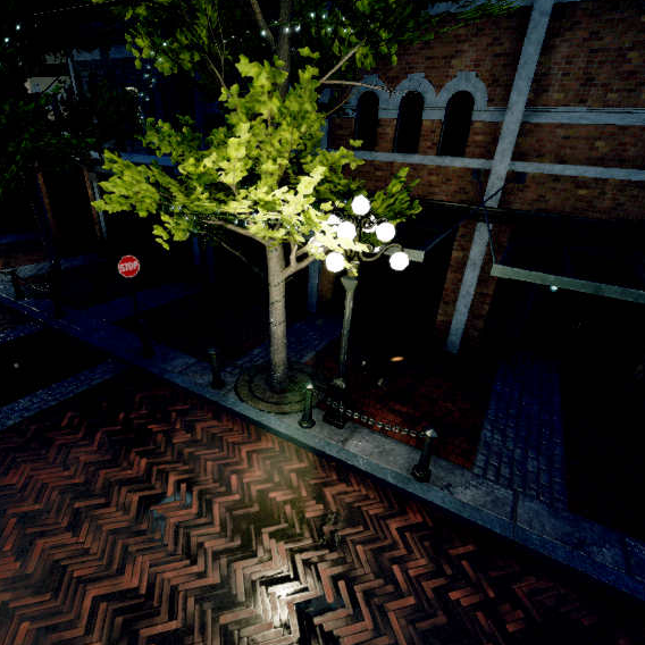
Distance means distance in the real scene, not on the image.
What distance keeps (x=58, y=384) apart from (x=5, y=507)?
9.28 ft

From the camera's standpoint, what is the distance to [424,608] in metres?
3.84

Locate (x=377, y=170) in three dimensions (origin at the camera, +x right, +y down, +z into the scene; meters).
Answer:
(1.26, -3.48, 8.57)

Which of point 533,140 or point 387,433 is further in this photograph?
point 533,140

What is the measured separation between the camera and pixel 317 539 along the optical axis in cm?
445

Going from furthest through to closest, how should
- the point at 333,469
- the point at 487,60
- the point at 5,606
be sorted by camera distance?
the point at 487,60, the point at 333,469, the point at 5,606

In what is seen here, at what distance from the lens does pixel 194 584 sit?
12.7 feet

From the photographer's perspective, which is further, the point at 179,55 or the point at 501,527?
the point at 501,527

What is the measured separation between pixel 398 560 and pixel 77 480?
14.6ft

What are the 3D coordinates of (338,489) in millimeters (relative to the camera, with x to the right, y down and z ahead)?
(233, 2430, 5161)

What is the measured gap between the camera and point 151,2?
3443mm

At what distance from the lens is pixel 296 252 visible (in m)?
5.22

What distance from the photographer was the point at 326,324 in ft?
32.6

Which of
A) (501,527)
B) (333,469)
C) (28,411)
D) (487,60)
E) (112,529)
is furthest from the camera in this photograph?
(487,60)

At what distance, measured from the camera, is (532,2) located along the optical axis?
6.39m

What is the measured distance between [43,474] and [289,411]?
3.70m

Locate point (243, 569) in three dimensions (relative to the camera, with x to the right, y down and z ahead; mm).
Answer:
(-913, 2852, 4052)

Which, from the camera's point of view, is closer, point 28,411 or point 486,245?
point 28,411

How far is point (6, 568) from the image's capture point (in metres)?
3.86

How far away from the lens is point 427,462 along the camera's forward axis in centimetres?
515

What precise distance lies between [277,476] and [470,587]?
2.77m

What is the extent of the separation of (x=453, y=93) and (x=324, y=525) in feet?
26.4

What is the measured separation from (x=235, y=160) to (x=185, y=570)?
4566 mm
